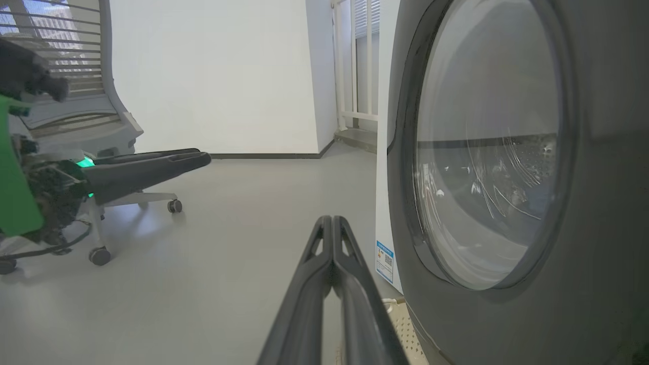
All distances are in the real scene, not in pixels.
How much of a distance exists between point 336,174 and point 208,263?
2.748 feet

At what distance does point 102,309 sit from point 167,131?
5.638ft

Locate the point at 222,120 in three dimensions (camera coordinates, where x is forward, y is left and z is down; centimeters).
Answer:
(189.1, 77.1, -45.6)

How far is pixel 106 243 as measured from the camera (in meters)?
0.94

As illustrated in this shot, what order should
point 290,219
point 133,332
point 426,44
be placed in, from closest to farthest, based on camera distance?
point 426,44
point 133,332
point 290,219

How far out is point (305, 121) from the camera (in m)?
1.70

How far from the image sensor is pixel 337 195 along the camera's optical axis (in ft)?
3.94

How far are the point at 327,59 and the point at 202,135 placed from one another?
3.727 feet

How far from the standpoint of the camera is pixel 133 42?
177.6 centimetres

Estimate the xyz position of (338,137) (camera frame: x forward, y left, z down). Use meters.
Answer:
(1.966, -0.117, -0.337)

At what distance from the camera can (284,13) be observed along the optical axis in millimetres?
1497

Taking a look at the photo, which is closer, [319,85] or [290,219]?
[290,219]

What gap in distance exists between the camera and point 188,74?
1.82 m

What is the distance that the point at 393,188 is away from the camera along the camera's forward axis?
1.572 feet

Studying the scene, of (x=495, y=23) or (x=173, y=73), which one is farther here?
(x=173, y=73)

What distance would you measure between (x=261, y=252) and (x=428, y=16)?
2.525ft

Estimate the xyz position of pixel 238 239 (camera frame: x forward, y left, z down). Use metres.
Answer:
(0.924, 0.318, 0.217)

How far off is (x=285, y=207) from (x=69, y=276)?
774mm

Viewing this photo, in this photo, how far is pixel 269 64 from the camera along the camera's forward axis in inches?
64.47

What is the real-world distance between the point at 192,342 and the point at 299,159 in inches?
53.56

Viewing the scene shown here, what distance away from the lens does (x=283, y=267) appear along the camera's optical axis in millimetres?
759

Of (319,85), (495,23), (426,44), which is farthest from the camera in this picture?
(319,85)

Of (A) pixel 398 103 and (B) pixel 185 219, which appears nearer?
(A) pixel 398 103
